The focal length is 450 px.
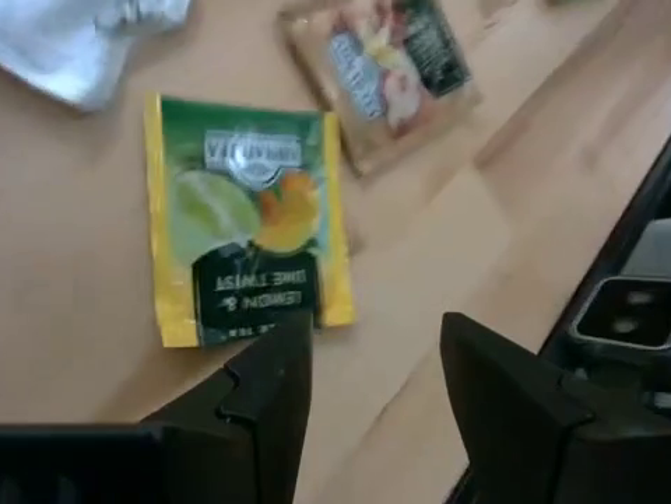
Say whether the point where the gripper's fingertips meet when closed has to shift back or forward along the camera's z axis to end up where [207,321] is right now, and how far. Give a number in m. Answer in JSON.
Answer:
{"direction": "forward", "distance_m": 0.029}

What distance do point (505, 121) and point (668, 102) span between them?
0.582 feet

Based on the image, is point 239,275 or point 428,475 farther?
point 428,475

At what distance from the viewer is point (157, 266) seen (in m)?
0.13

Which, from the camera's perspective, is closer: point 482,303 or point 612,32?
point 482,303

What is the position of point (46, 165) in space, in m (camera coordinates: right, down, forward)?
(-0.077, -0.023, 0.122)

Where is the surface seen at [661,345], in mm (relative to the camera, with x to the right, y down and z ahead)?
(134, 38, 181)

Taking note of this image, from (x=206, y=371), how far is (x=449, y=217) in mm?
116

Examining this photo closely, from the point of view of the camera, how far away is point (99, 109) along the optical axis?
129 millimetres

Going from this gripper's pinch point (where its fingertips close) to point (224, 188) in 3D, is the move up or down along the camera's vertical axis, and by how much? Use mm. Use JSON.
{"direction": "up", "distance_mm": 40}

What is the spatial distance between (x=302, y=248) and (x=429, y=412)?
8.7 cm

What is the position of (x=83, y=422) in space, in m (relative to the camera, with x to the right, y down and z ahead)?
(-0.068, 0.046, 0.123)

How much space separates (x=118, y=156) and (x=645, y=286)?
0.23m

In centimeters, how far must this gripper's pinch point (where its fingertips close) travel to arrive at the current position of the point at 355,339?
6.0

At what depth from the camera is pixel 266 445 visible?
62 millimetres

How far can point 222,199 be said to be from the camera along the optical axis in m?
0.14

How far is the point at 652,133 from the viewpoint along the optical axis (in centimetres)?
29.1

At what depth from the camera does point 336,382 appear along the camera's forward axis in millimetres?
162

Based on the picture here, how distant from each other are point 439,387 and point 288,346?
121 millimetres

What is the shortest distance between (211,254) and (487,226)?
12.7 cm

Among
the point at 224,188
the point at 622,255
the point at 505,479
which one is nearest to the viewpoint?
the point at 505,479

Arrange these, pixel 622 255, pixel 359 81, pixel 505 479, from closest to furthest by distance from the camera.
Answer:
pixel 505 479
pixel 359 81
pixel 622 255

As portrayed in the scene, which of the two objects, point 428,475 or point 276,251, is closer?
point 276,251

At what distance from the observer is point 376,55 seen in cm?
17.6

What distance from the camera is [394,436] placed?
0.570 ft

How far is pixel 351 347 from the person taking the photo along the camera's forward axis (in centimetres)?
16.6

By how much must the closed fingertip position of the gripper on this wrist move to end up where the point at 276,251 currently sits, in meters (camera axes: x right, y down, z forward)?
(-0.032, -0.020, 0.041)
